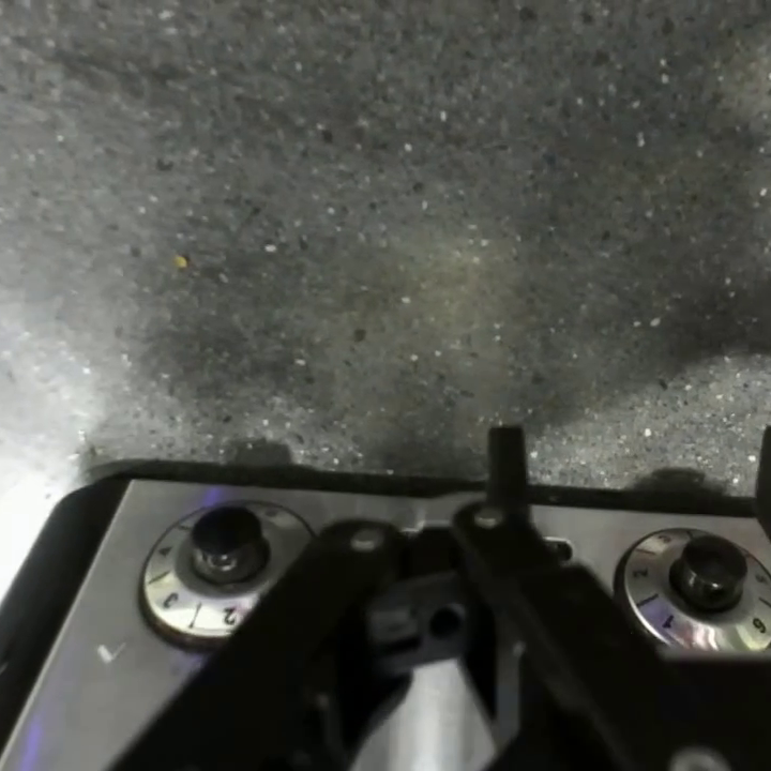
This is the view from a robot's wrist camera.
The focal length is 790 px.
In the robot's view, is the black knob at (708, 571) wider than 9 mm?
yep
To reach the black knob, which way would the numbered dial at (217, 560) need to slide across the image, right or left?
right
